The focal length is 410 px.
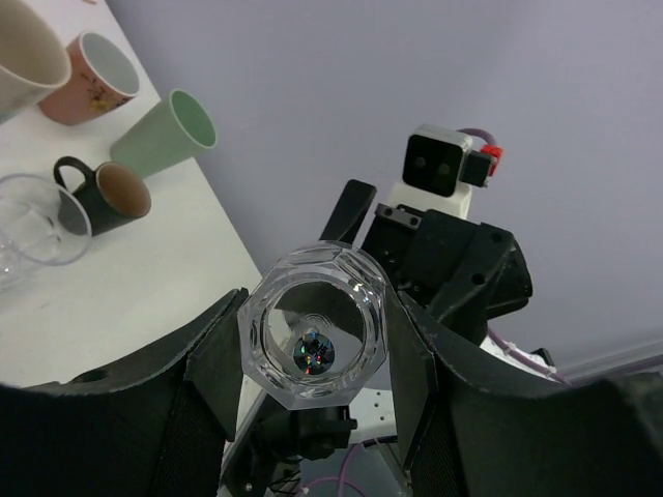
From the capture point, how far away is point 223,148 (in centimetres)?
78.1

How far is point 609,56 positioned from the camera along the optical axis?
0.61 m

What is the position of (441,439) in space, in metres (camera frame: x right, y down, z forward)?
(0.018, 0.033, 0.071)

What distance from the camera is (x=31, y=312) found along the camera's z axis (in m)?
0.38

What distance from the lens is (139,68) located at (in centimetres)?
69.9

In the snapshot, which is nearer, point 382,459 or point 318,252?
point 318,252

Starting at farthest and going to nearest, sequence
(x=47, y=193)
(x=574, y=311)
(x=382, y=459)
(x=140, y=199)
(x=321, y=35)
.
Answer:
(x=382, y=459) → (x=574, y=311) → (x=321, y=35) → (x=140, y=199) → (x=47, y=193)

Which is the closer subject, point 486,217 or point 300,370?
point 300,370

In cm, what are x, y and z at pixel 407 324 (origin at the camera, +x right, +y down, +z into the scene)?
(1.8, 1.9, 10.6)

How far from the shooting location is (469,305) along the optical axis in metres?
0.23

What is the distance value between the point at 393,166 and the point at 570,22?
34.2 centimetres

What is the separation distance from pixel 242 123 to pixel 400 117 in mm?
293

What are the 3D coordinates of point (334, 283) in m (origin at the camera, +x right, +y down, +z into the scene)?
(-0.001, 0.010, 0.125)

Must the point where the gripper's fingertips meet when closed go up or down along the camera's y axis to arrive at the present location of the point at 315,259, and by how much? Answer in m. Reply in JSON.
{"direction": "up", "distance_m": 0.022}

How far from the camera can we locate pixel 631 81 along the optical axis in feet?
2.01

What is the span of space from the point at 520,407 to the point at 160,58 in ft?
2.88

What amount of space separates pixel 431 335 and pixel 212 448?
0.06 m

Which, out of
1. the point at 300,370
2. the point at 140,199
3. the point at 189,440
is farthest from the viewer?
the point at 140,199

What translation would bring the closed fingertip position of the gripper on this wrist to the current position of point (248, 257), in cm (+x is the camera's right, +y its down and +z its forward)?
(-16.3, -1.4, 62.3)

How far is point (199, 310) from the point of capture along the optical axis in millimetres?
590

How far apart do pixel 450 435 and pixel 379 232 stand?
0.23 metres

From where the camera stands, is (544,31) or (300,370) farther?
(544,31)

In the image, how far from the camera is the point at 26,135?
44.7cm

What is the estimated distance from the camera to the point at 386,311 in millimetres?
134

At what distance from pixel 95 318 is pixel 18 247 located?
101 millimetres

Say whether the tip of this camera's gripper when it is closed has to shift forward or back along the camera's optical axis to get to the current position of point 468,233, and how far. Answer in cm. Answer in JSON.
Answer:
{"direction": "forward", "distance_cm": 11.1}

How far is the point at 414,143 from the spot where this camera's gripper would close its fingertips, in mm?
177
